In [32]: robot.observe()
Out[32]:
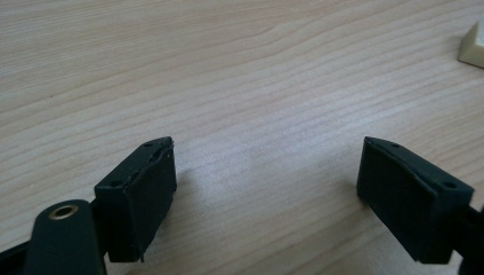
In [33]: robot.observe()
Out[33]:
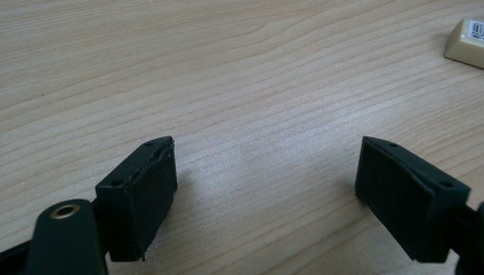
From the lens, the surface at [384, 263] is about 0.090 m away.
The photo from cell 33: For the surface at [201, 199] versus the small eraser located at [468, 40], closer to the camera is the surface at [201, 199].
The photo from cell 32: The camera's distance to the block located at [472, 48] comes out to 0.129 m.
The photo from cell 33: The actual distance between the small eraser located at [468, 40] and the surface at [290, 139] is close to 0.110 m.
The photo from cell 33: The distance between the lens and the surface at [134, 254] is 0.066 m.
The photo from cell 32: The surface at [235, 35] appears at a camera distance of 0.147 m.
